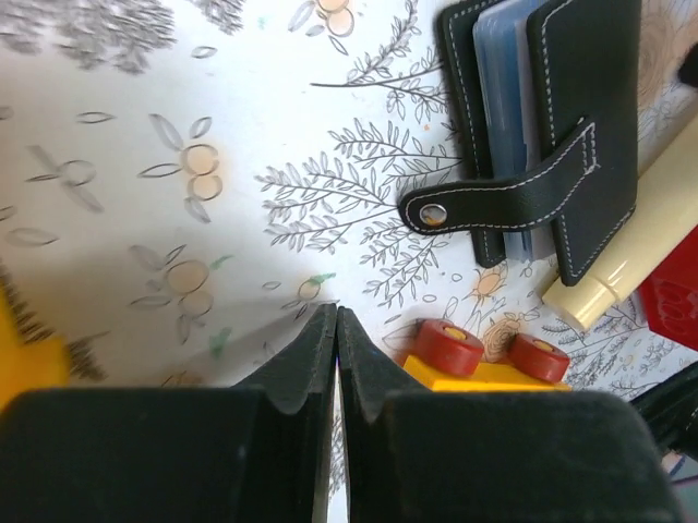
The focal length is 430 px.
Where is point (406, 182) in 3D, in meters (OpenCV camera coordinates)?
(0.024, -0.030, 0.157)

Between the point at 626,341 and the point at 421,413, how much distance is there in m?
0.308

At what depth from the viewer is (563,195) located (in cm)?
14.7

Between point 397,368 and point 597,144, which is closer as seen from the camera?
point 397,368

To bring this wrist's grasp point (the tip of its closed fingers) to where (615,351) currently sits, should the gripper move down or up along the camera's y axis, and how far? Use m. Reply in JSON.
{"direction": "down", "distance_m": 0.038}

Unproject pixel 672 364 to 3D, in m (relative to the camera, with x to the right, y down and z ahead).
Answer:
(0.256, 0.077, 0.325)

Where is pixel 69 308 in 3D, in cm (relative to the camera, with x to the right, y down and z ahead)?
(-7.8, 1.3, 12.2)

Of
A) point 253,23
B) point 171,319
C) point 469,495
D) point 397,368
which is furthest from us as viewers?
point 171,319

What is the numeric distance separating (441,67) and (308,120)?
0.052m

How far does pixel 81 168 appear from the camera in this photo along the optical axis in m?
0.111

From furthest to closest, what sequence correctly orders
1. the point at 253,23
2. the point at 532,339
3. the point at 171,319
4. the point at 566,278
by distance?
the point at 532,339, the point at 566,278, the point at 171,319, the point at 253,23

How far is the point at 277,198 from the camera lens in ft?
0.451

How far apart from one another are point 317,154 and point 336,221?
25 mm

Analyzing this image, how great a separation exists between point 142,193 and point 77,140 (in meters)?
0.020

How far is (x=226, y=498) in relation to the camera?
29 mm

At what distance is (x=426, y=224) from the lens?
0.157 metres

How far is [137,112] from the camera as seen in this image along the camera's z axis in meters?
0.112

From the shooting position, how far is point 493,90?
141 millimetres

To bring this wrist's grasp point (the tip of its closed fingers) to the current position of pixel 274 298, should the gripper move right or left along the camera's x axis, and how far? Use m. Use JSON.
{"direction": "left", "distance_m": 0.022}

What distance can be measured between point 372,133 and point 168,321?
9.1 cm

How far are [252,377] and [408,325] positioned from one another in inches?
4.31

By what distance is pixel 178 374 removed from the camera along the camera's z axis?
0.474ft

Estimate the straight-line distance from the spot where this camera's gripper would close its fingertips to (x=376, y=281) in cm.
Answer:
2.7

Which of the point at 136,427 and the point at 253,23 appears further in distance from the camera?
the point at 253,23

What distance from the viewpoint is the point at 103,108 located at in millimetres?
108

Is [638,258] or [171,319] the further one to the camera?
[638,258]

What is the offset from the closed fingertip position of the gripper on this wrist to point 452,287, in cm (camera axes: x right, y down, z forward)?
(5.0, -0.8, 3.8)
